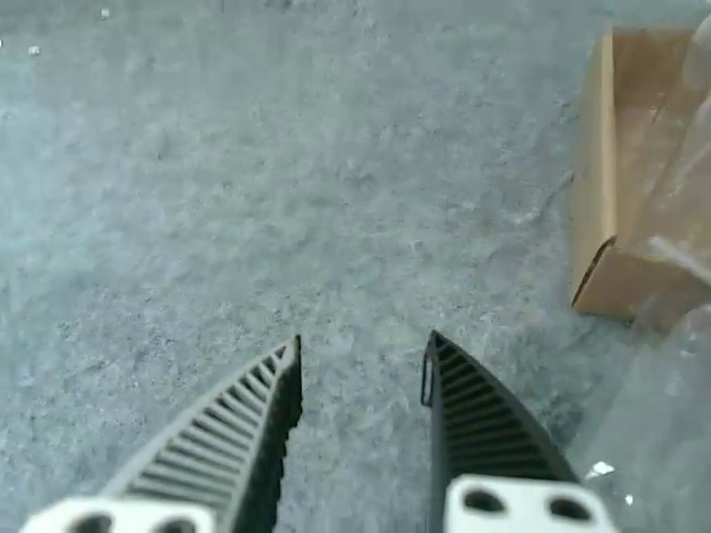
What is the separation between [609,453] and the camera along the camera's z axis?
0.632 feet

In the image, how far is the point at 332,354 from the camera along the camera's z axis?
9.02 inches

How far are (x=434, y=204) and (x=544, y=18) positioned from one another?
205 mm

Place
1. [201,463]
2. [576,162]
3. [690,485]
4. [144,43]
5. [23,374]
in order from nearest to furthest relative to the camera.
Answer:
[201,463] → [690,485] → [23,374] → [576,162] → [144,43]

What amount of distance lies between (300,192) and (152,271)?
92 millimetres

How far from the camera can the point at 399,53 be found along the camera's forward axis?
1.192 ft

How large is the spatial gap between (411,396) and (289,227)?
11.7cm

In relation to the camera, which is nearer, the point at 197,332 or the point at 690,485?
the point at 690,485

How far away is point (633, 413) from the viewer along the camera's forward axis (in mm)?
200

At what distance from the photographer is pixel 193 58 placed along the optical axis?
38.8cm

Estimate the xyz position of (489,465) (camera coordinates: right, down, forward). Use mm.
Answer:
(22, 32, 81)

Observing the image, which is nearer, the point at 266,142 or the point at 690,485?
the point at 690,485

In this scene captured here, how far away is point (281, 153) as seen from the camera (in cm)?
31.4

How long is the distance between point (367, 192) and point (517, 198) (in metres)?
0.08

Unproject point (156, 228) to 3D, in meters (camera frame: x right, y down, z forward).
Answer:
(-0.113, -0.023, 0.287)

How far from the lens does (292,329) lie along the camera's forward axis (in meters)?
0.24

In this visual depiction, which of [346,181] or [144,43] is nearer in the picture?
[346,181]

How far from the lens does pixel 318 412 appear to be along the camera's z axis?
214mm

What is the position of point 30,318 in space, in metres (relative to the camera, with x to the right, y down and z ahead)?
(-0.167, 0.025, 0.259)

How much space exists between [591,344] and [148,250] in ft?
0.75

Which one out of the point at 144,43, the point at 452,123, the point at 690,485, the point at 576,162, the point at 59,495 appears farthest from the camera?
the point at 144,43

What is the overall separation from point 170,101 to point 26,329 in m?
0.18

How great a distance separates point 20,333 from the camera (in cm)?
25.4
